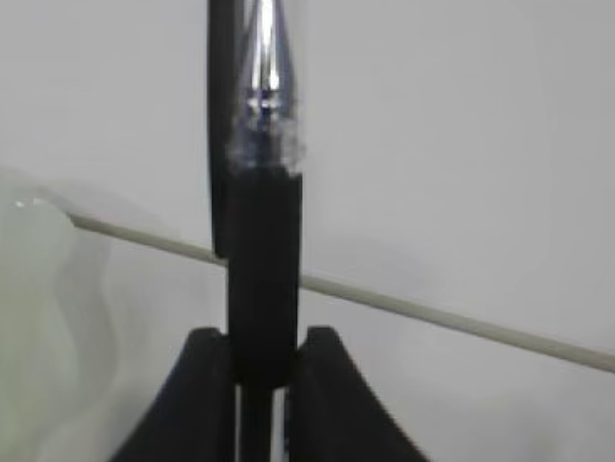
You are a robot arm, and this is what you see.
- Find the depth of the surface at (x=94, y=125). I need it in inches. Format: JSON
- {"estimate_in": 17.4}
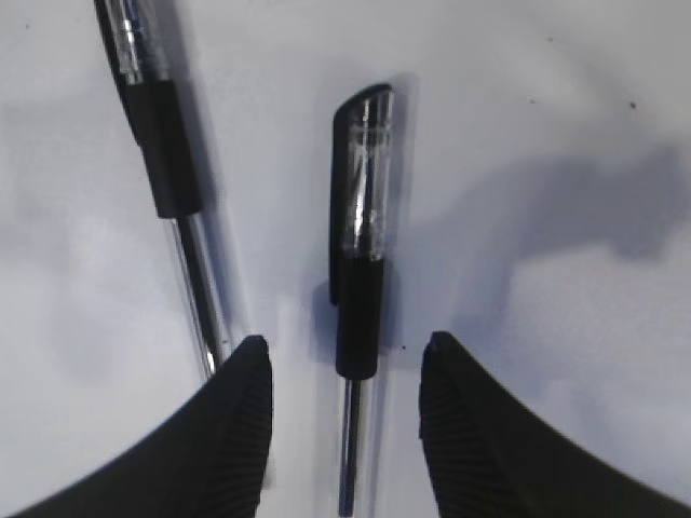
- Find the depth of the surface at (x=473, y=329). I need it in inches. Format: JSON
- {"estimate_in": 5.1}
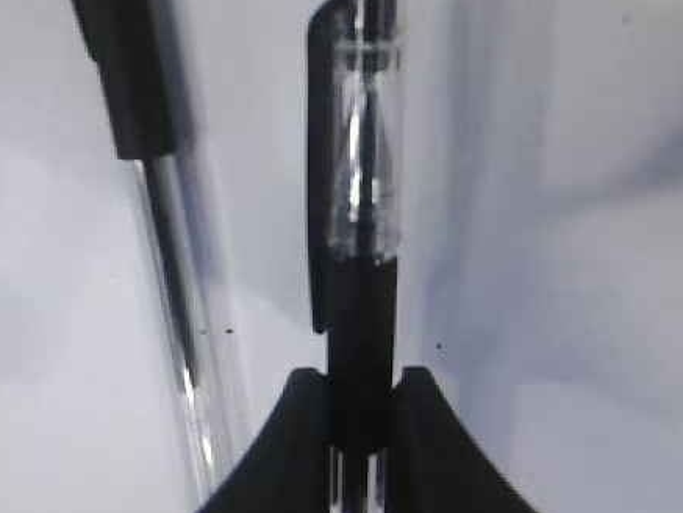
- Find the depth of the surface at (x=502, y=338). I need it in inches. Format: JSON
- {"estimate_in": 5.6}
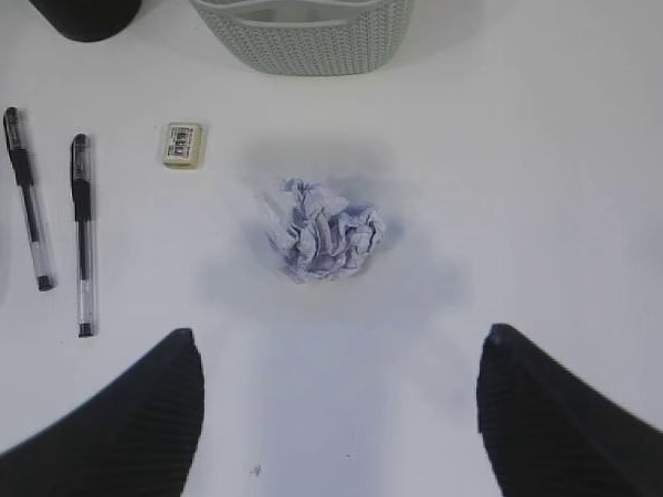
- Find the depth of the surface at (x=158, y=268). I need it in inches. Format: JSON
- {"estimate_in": 14.9}
